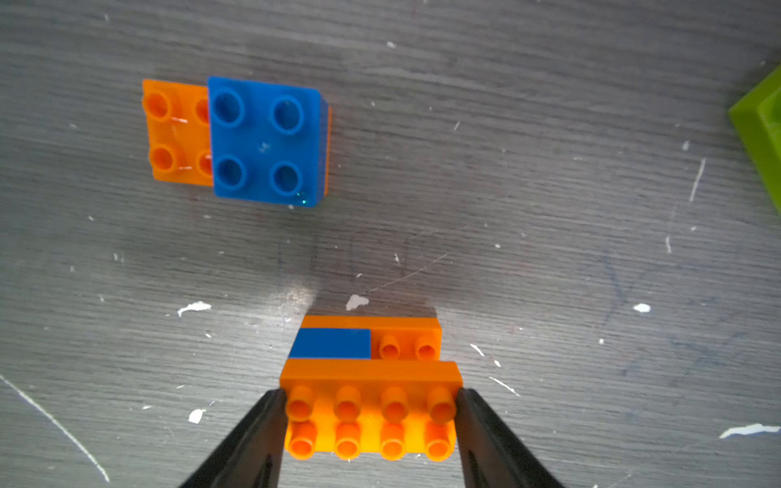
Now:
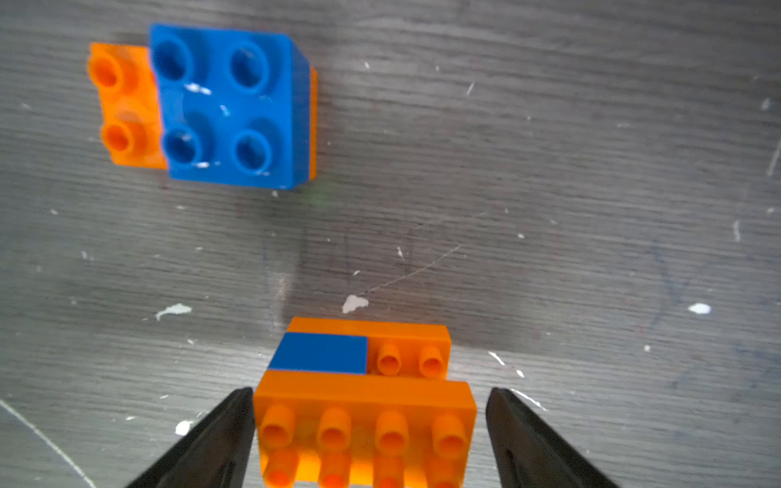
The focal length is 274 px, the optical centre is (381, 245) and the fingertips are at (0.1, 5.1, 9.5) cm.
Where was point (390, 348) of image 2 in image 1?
[390, 338]
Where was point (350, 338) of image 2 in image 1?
[356, 331]
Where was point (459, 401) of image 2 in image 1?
[449, 376]
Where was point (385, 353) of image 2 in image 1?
[386, 342]
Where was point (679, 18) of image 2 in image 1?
[618, 78]
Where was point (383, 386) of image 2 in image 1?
[386, 367]
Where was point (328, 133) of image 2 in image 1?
[338, 157]
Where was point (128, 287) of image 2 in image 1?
[154, 286]
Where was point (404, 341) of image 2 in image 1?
[402, 332]
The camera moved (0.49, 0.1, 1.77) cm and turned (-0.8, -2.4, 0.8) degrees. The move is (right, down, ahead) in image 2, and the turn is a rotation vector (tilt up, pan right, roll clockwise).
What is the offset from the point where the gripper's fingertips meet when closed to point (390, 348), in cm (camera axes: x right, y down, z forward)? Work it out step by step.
In image 1: (390, 338)
Lens distortion: small, but non-square pixels can throw off triangulation
Depth ≈ 10.1 cm
Right of the camera ≈ 0.3 cm
Down from the camera ≈ 3.6 cm
From the fingertips = (right, down, depth) - fingertips = (0.3, 3.6, 10.1) - (0.1, 5.1, 9.5) = (0.2, -1.5, 0.6) cm
Is that point where the fingertips would close? maybe
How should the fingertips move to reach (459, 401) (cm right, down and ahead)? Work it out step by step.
In image 1: (449, 376)
Lens distortion: small
Corrected for the turn = (449, 376) rotated by (0.8, 2.4, -0.8) degrees = (463, 372)
Parallax in y = 372 - 401 = -29 px
Pixels from centre = 372 - 245 = 127 px
Depth = (focal length * move down - pixels from centre * move ahead) / parallax = (274 * 0.1 - 127 * 1.77) / (-29) = (27.4 - 224.79) / (-29) = -197.39 / (-29) = 6.8 cm
Right of the camera ≈ 2.0 cm
Down from the camera ≈ 3.6 cm
From the fingertips = (right, down, depth) - fingertips = (2.0, 3.6, 6.8) - (0.1, 5.1, 9.5) = (1.9, -1.5, -2.7) cm
Is that point where the fingertips would close? no
